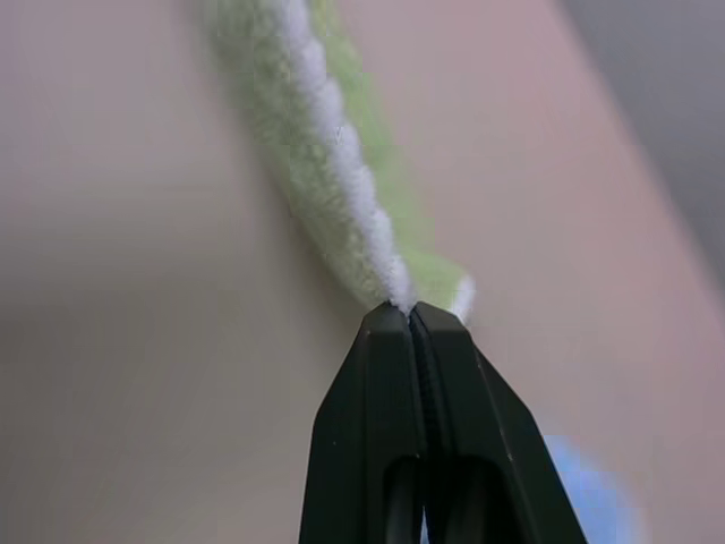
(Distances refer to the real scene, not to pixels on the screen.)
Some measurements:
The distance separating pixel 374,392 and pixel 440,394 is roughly 1 cm.
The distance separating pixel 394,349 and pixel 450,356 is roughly 1 cm.
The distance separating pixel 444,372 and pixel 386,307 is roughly 3 cm.
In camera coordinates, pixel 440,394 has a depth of 7 cm.
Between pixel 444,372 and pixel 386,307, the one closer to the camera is pixel 444,372.
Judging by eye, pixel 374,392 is 6 cm from the camera.
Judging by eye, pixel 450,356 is 7 cm from the camera.
